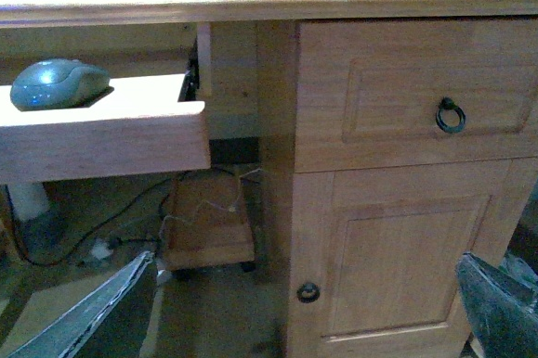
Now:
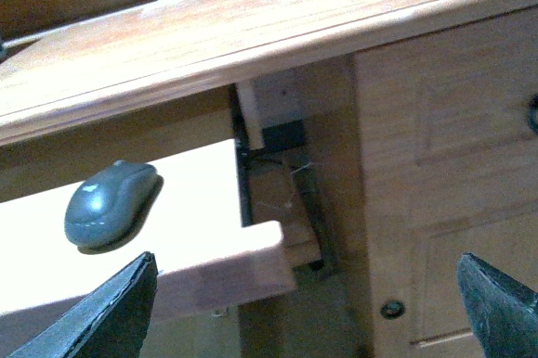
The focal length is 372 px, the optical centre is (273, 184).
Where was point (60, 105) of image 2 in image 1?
[31, 3]
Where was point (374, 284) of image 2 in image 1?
[294, 260]
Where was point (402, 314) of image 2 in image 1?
[317, 300]
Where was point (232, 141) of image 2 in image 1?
[183, 74]
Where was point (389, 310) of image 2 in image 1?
[305, 292]
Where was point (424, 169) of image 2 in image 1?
[348, 146]
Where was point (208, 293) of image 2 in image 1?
[132, 152]
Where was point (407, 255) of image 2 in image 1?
[326, 235]
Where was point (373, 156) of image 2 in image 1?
[306, 123]
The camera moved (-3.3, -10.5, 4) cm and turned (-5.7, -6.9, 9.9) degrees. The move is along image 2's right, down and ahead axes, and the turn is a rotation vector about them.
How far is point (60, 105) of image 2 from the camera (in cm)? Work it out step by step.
Match in image 1: (31, 3)
Lens distortion: small
Corrected for the turn = (31, 3) rotated by (5.7, 6.9, -9.9) degrees = (52, 11)
Parallax in y = 11 − 105 = -94 px
Pixels from centre = 11 − 184 = -173 px
Depth = (focal length × move down − pixels from centre × move ahead) / parallax = (372 × (-10.5) − (-173) × 4) / (-94) = (-3906 − (-692)) / (-94) = -3214 / (-94) = 34.2 cm
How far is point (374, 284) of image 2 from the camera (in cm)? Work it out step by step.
Match in image 1: (294, 260)
Lens distortion: small
Corrected for the turn = (294, 260) rotated by (5.7, 6.9, -9.9) degrees = (348, 215)
Parallax in y = 215 − 284 = -69 px
Pixels from centre = 215 − 184 = 31 px
Depth = (focal length × move down − pixels from centre × move ahead) / parallax = (372 × (-10.5) − 31 × 4) / (-69) = (-3906 − 124) / (-69) = -4030 / (-69) = 58.4 cm
